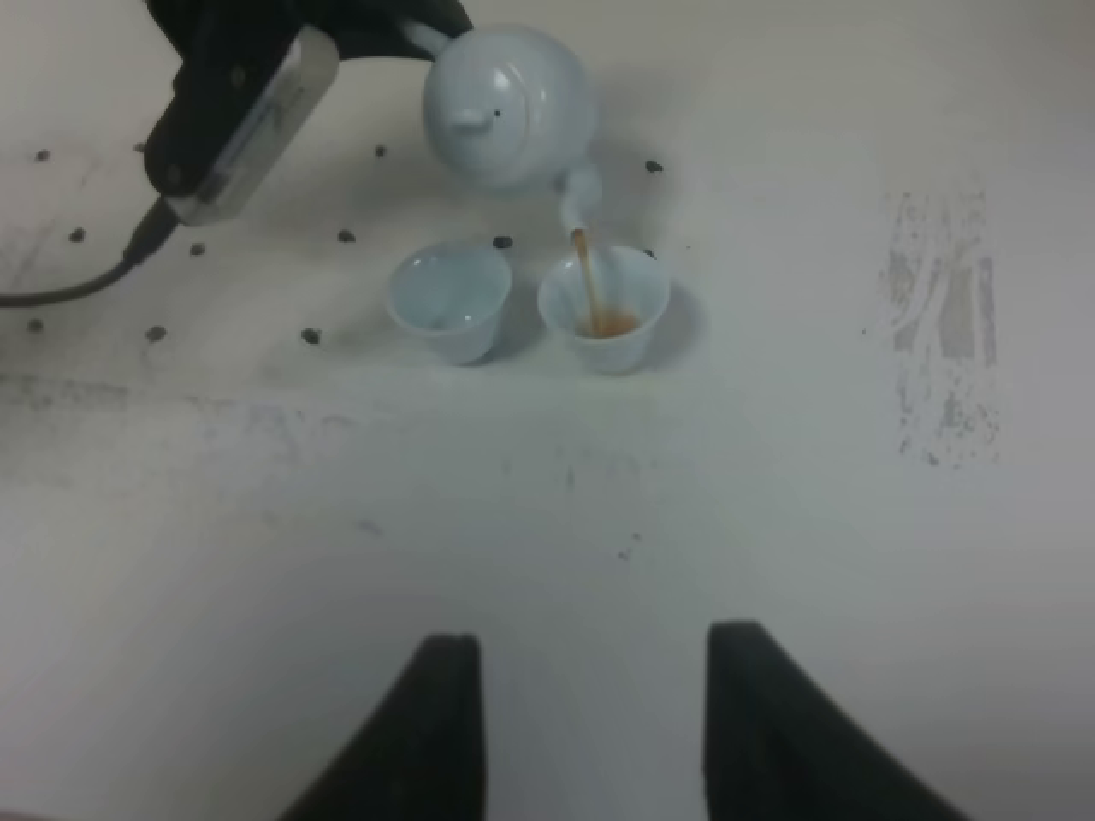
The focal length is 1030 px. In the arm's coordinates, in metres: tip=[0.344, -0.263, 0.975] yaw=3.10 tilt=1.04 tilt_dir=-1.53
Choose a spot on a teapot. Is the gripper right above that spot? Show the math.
Teapot: pixel (509, 106)
Where the gripper would land: below the image
Offset right in the image ≈ -0.034 m
Offset up in the image ≈ 0.284 m
Image right, in the arm's axes = (cos(yaw), sin(yaw)) = (cos(3.10), sin(3.10)) = (-0.999, 0.042)
Image up, in the arm's axes = (-sin(yaw), cos(yaw)) = (-0.042, -0.999)
Move = offset right × image right + offset up × image up = -0.034 × (-0.999, 0.042) + 0.284 × (-0.042, -0.999) = (0.022, -0.285) m
Target = tip + move = (0.344, -0.263) + (0.022, -0.285) = (0.366, -0.548) m
Distance to move = √(0.022² + (-0.285)²) = 0.286 m
Lined up (within 0.02 m)? 0.286 ≥ 0.02, so no
